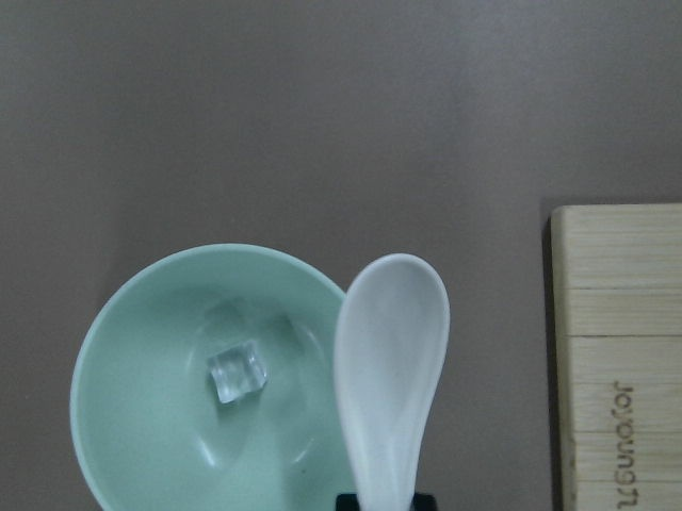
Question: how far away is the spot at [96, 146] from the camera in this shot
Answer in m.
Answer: 0.275 m

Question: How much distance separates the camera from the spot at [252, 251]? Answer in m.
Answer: 0.205 m

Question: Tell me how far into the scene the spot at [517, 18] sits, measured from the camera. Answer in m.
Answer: 0.266 m

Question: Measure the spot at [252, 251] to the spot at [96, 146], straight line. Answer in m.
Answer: 0.136 m

